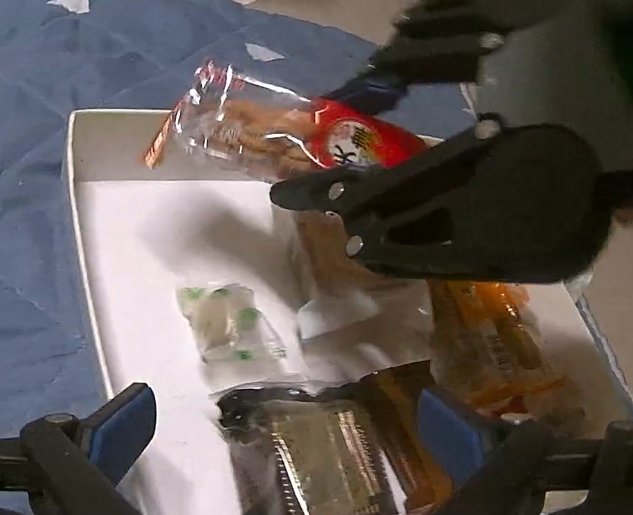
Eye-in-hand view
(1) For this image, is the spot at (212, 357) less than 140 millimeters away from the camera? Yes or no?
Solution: no
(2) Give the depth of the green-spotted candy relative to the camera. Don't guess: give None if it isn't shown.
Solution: around 237 millimeters
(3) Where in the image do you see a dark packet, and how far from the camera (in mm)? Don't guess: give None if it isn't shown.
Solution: (316, 467), 201 millimeters
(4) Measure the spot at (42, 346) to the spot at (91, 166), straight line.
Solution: around 107 millimeters
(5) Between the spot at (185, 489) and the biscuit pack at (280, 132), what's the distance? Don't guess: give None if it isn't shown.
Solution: around 160 millimeters
